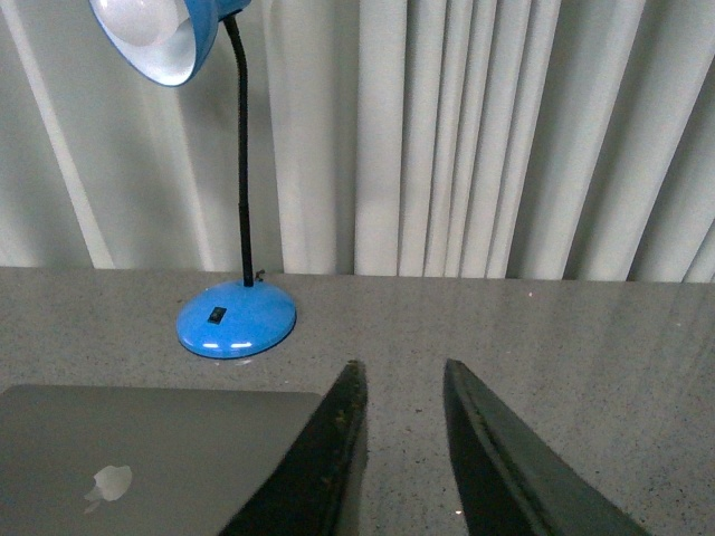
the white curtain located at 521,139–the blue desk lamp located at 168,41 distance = 37.5 cm
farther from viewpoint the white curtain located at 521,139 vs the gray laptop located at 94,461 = the white curtain
